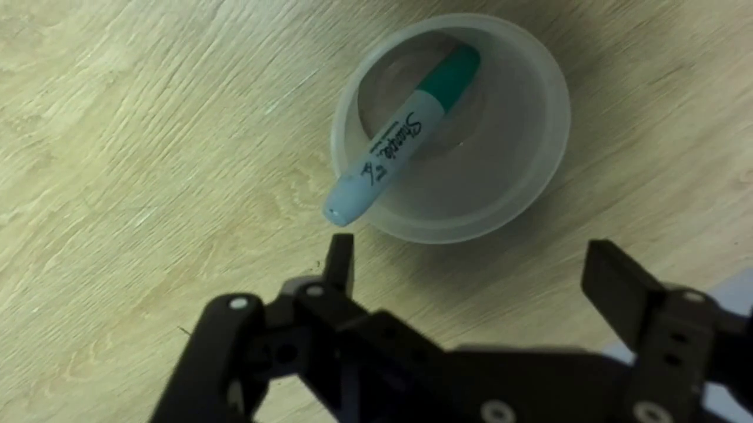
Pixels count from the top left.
Imagine arms parked at each side of the frame. Which arm, right or left, would need to stretch less to reach the translucent cup? -> right
Compared with the spot now at the image centre, does the translucent cup slip out of the picture earlier or later when the camera turns left? -> earlier
